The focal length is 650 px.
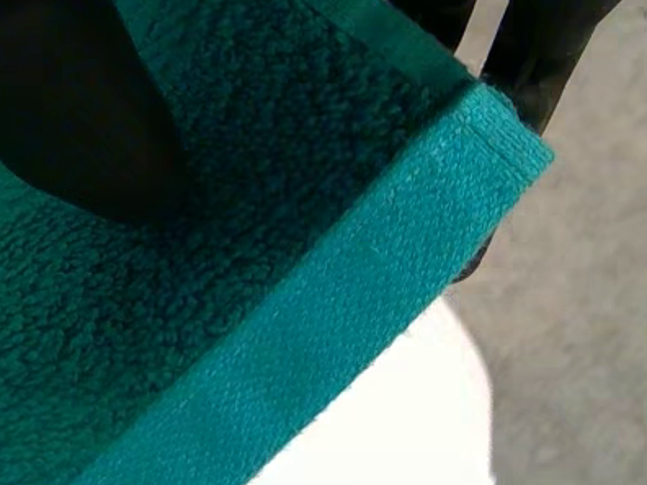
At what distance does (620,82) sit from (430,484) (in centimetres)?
34.8

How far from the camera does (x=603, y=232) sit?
0.56 m

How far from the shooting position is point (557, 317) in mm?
593

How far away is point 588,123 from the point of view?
540 mm

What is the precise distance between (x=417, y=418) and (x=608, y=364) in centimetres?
27.6

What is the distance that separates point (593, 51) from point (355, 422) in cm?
36.2

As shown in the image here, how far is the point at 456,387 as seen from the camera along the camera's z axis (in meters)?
0.49

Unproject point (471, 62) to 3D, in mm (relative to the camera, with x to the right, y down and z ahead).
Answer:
(120, -147, 550)

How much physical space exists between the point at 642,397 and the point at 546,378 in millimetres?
80

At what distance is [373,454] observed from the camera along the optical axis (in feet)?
1.06

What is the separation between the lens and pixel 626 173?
54.5 cm

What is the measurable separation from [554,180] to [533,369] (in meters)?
0.18

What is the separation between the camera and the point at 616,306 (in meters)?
0.58

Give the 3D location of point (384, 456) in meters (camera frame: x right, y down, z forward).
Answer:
(0.031, 0.111, 0.335)

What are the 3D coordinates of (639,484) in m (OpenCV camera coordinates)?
(0.290, 0.224, 0.622)

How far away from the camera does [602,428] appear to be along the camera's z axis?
2.013ft

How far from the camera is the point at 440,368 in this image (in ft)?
1.60
